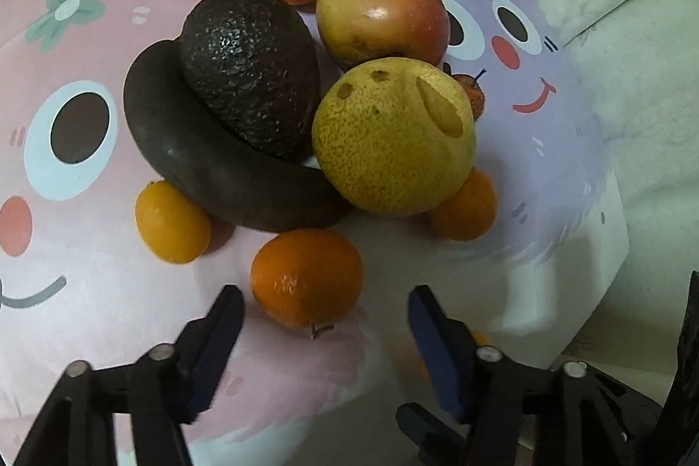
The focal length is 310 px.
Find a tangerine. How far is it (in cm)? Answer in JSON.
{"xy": [306, 276], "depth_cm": 11.0}
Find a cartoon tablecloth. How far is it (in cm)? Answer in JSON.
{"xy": [70, 253], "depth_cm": 12.2}
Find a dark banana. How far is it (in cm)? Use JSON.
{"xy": [203, 162], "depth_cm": 11.0}
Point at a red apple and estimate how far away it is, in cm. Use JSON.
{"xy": [381, 17], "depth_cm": 11.3}
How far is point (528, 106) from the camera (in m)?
0.205
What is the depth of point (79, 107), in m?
0.128
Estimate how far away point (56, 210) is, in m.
0.121
